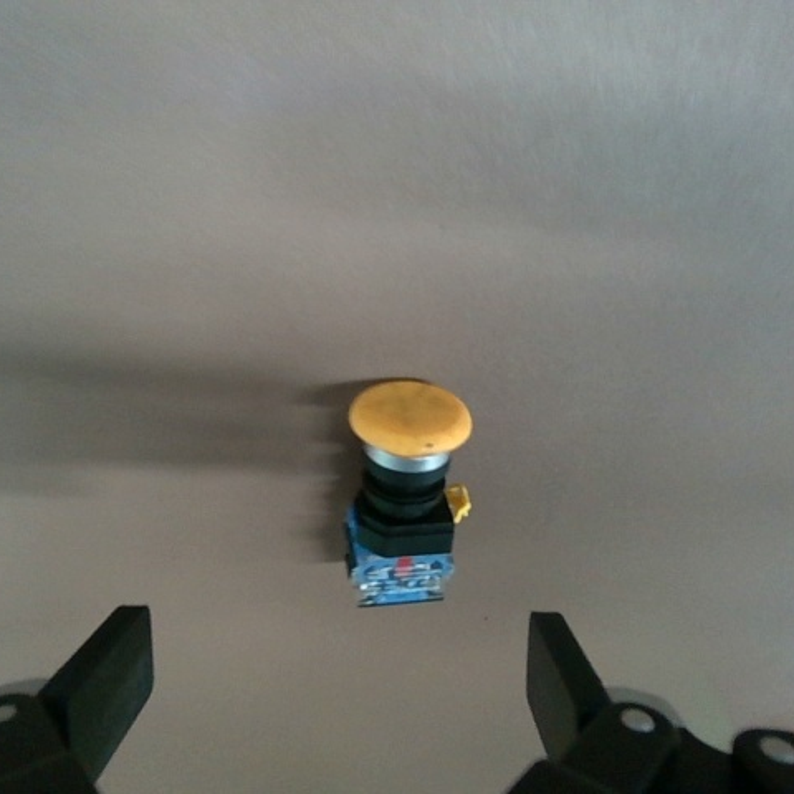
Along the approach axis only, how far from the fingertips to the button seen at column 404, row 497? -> 4.7 centimetres more.
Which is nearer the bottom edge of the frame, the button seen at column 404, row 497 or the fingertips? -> The fingertips are nearer the bottom of the frame than the button seen at column 404, row 497.
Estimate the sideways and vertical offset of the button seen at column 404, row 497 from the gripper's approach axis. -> To line the gripper up with the button seen at column 404, row 497 in its own frame, it should move 1.8 centimetres to the right and 2.8 centimetres up.
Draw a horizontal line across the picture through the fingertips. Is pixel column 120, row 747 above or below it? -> Pixel column 120, row 747 appears below the fingertips in the picture.
